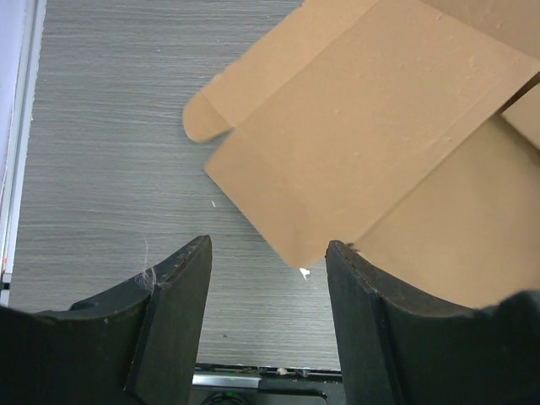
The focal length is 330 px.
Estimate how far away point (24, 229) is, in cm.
36.4
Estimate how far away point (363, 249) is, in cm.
34.6
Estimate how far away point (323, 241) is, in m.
0.338
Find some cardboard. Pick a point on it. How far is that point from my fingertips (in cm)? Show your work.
Where the fingertips would meet: pixel (265, 241), depth: about 14.9 cm
Cardboard: pixel (346, 109), depth: about 35.5 cm
Ahead = object depth - fingertip depth = 35.5 - 14.9 = 20.6 cm
Right of the fingertips: about 8.4 cm
Down from the fingertips: about -11.9 cm
Total distance = sqrt(ahead^2 + right^2 + down^2) = sqrt(20.6^2 + 8.4^2 + (-11.9)^2) = 25.2 cm
